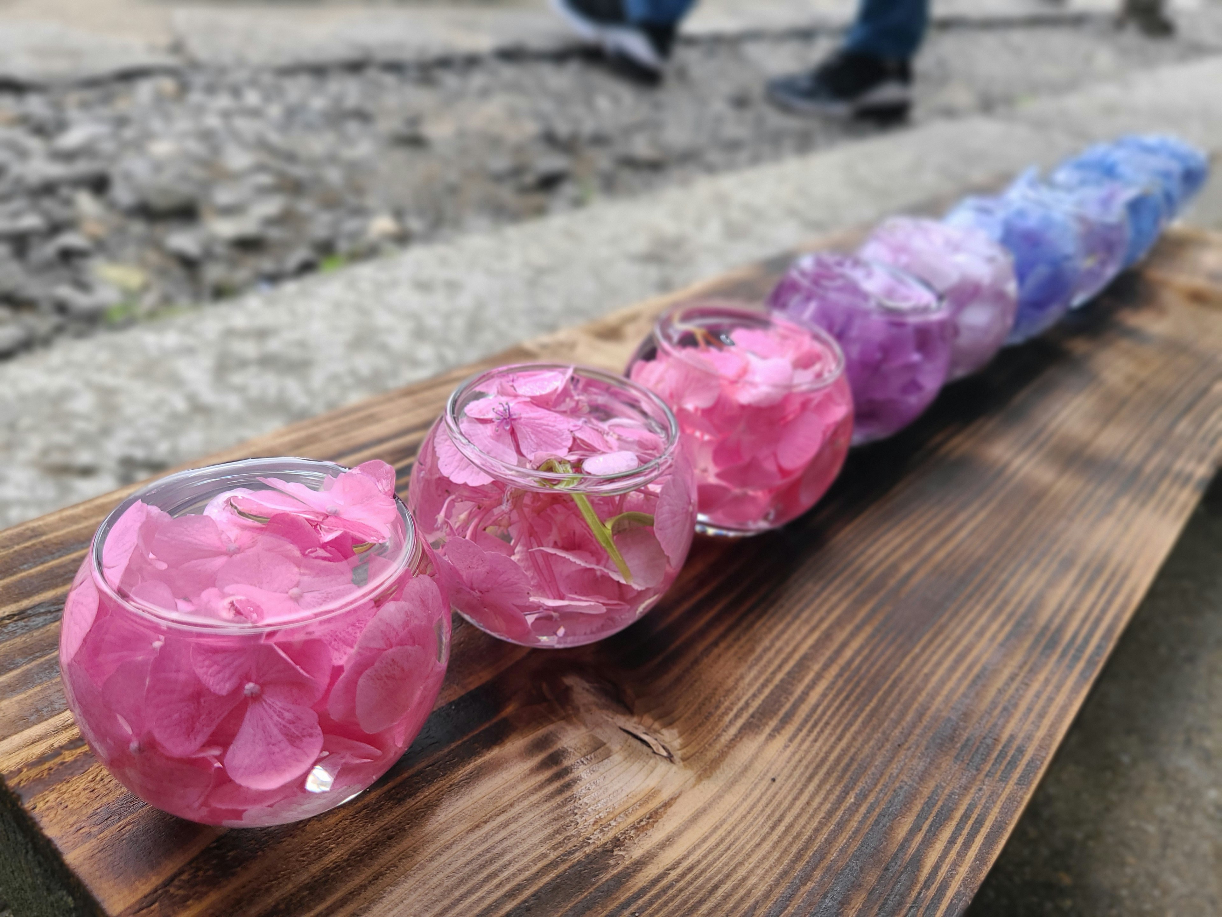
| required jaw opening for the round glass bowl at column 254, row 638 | 8.8 cm |
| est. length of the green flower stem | 3.8 cm |
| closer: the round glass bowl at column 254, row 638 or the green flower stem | The round glass bowl |
